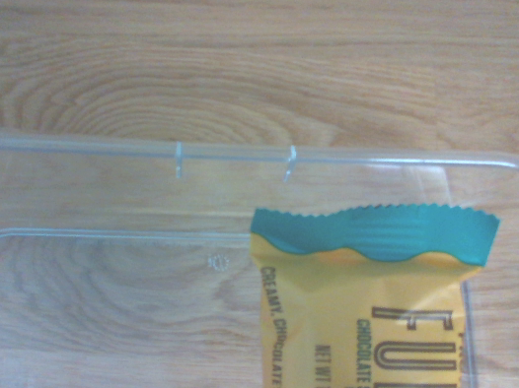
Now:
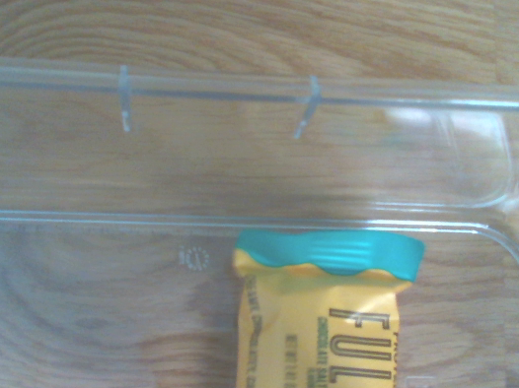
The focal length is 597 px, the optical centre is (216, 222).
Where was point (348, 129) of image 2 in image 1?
[329, 173]
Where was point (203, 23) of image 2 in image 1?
[225, 101]
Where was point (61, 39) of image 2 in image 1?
[127, 114]
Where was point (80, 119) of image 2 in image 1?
[139, 168]
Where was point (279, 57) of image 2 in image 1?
[278, 124]
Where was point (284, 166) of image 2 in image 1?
[283, 200]
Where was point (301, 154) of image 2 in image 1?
[295, 191]
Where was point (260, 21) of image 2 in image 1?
[265, 98]
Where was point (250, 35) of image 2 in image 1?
[257, 109]
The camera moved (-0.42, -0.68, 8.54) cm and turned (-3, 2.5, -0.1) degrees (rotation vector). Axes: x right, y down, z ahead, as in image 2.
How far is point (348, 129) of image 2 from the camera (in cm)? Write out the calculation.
Same point in image 1: (329, 173)
Lens distortion: small
With the camera's turn undone = (329, 173) rotated by (3, -2.5, 0.1) degrees = (303, 142)
Parallax in x = 303 - 348 = -45 px
Pixels from centre = 303 - 216 = 87 px
Depth = (focal length * move right - pixels from centre * move ahead) / parallax = (597 * (-0.42) - 87 * 8.54) / (-45) = (-250.74 - 742.98) / (-45) = -993.72 / (-45) = 22.1 cm
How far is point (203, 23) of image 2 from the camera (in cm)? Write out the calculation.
Same point in image 1: (225, 101)
Lens distortion: small
With the camera's turn undone = (225, 101) rotated by (3, -2.5, 0.1) degrees = (199, 68)
Parallax in y = 68 - 23 = 45 px
Pixels from centre = 68 - 222 = -154 px
Depth = (focal length * move down - pixels from centre * move ahead) / parallax = (597 * (-0.68) - (-154) * 8.54) / 45 = (-405.96 - (-1315.16)) / 45 = 909.2 / 45 = 20.2 cm
